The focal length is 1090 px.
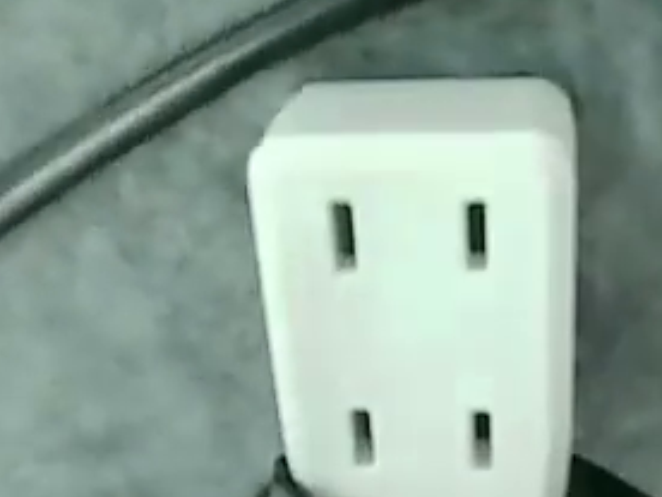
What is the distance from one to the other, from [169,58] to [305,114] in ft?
0.061

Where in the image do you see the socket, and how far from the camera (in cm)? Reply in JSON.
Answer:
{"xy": [411, 325], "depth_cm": 10.3}

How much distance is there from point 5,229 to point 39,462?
0.036 metres

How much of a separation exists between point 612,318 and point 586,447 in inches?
0.80

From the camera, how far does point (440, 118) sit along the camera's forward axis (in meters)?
0.096

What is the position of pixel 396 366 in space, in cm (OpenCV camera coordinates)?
(0.6, 1.1, 10.5)

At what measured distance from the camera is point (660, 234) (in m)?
0.117

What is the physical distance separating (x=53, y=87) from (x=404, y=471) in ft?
0.177

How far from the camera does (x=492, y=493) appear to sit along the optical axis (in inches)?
4.37

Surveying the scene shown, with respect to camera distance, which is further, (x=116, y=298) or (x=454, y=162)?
(x=116, y=298)

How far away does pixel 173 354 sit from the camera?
0.132 meters

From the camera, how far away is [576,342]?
12.7 centimetres

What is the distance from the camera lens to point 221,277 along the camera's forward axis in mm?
125

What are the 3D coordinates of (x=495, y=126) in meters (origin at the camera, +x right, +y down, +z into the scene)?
(0.014, -0.011, 0.093)

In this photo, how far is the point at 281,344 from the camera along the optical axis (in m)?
0.107

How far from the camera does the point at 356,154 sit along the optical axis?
0.095 meters
